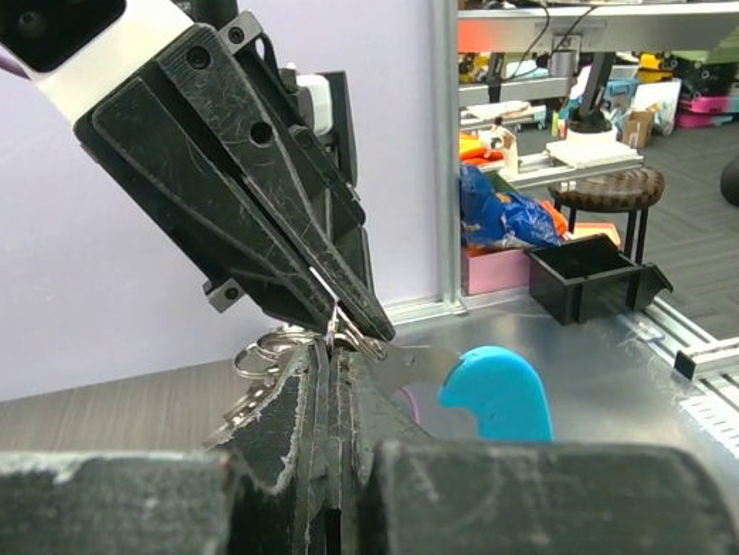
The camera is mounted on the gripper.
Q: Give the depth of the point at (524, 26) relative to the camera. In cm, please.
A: Approximately 84.3 centimeters.
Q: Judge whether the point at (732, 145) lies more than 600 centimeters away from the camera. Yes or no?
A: No.
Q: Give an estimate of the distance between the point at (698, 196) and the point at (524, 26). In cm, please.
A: Approximately 289.5 centimeters.
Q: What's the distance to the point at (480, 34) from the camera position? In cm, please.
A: Approximately 86.9 centimeters.
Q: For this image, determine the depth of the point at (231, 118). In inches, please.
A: Approximately 7.3 inches.
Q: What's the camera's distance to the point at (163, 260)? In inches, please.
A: Approximately 30.6 inches.
